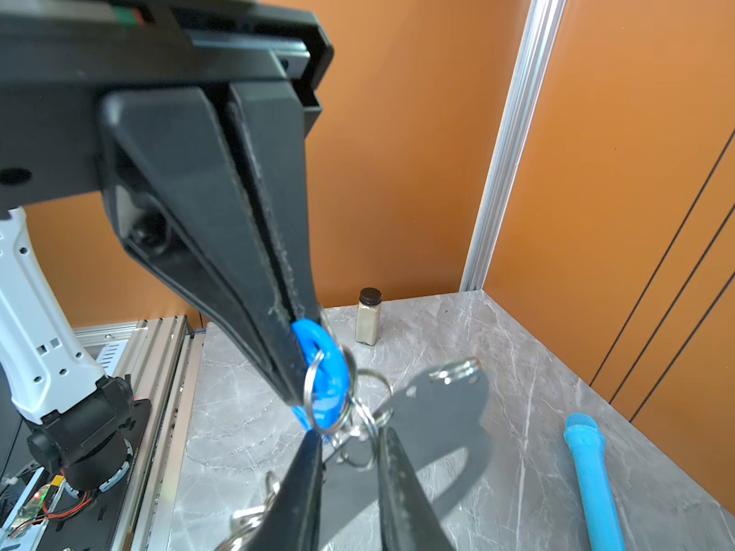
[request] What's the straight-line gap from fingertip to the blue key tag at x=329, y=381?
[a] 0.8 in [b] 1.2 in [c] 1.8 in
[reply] a
